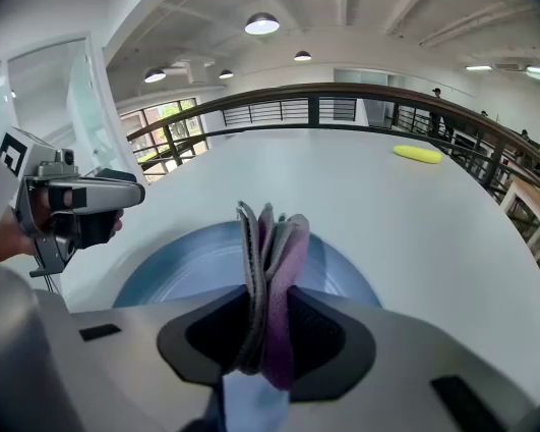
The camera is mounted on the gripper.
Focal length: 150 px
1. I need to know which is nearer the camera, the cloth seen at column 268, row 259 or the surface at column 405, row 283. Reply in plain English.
Comparing the cloth seen at column 268, row 259 with the surface at column 405, row 283, the nearer to the camera is the cloth seen at column 268, row 259.
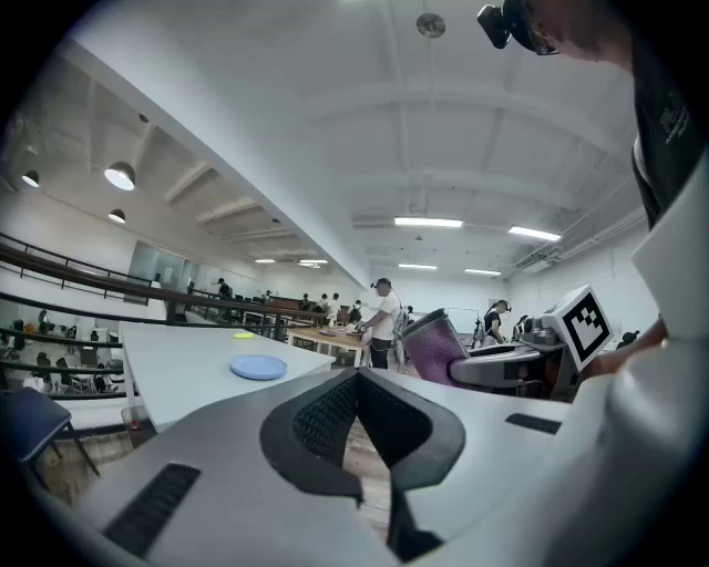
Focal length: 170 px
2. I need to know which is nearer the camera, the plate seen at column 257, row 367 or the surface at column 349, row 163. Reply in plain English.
Comparing the plate seen at column 257, row 367 with the surface at column 349, row 163, the nearer to the camera is the plate seen at column 257, row 367.
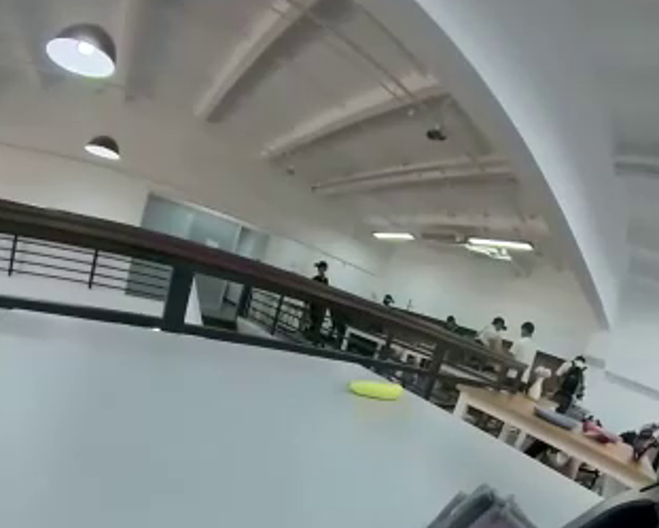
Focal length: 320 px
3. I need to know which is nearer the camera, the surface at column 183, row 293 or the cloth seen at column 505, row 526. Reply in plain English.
Comparing the surface at column 183, row 293 with the cloth seen at column 505, row 526, the nearer to the camera is the cloth seen at column 505, row 526.
